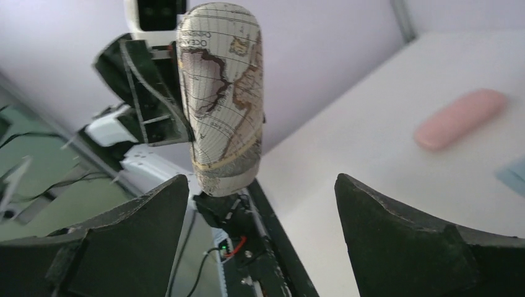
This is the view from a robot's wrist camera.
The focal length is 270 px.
Query: Looking down from my wrist, is the light-blue cloth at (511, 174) off to my left?
Result: no
Query: Tell me the along-axis distance from the gripper's tips to the light-blue cloth. Answer in cm.
Result: 12.7 centimetres
